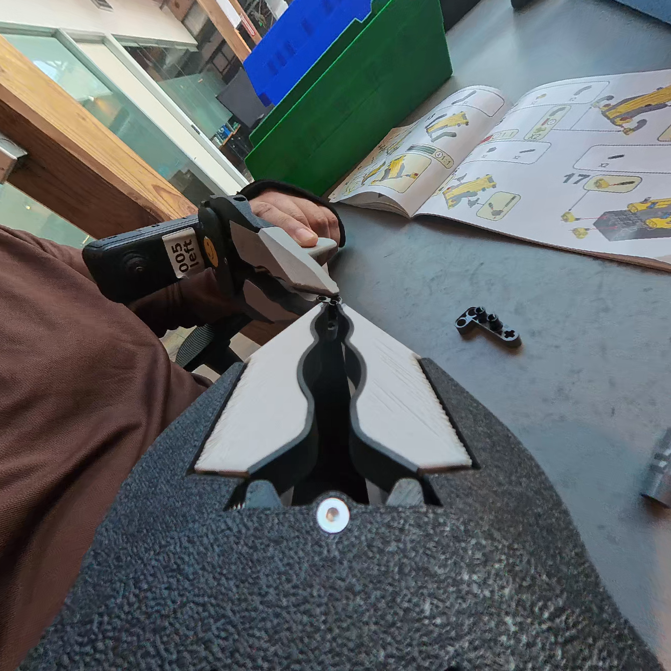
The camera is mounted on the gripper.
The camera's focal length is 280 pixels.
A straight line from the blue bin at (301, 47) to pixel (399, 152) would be 0.480 meters long.
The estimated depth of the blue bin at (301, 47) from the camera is 0.541 meters.
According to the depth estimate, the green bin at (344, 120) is 0.358 meters from the camera.
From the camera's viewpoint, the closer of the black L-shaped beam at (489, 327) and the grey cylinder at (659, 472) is the grey cylinder.
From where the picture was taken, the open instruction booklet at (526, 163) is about 0.187 meters away.
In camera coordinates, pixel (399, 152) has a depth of 0.272 meters.
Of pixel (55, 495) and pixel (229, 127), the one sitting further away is pixel (229, 127).
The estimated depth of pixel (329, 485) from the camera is 0.158 meters.
